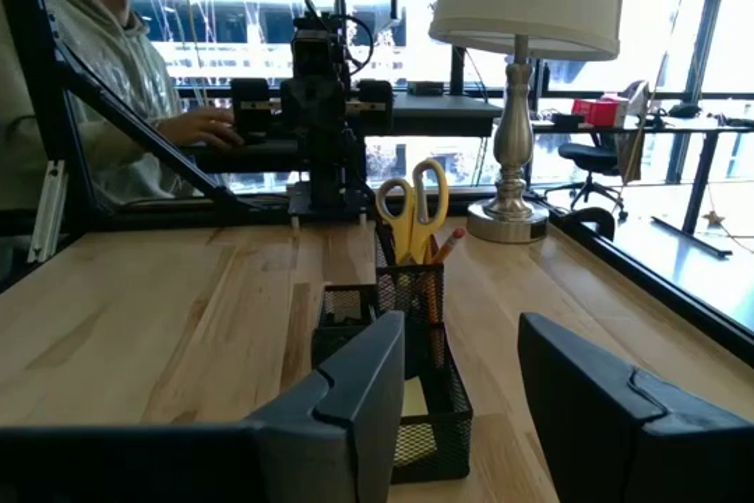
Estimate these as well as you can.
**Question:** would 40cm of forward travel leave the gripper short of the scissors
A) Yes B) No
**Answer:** B)

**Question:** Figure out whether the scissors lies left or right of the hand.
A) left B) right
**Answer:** A)

